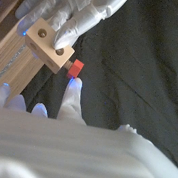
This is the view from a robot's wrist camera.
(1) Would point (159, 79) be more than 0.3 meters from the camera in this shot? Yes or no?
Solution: yes
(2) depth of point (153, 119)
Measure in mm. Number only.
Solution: 695
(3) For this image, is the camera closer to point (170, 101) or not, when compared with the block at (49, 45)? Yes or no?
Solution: no
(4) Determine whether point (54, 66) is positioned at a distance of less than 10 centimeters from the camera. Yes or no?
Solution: no
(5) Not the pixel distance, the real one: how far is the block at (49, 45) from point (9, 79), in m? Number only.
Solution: 0.262
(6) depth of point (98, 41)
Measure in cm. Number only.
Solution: 68.9
